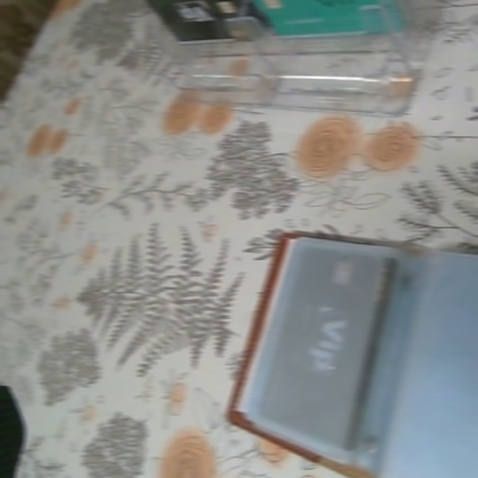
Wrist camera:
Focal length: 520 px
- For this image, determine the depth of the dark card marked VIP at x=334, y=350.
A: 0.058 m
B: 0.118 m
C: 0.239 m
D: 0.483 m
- C
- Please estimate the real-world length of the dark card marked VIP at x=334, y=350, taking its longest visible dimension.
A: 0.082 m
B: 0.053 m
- A
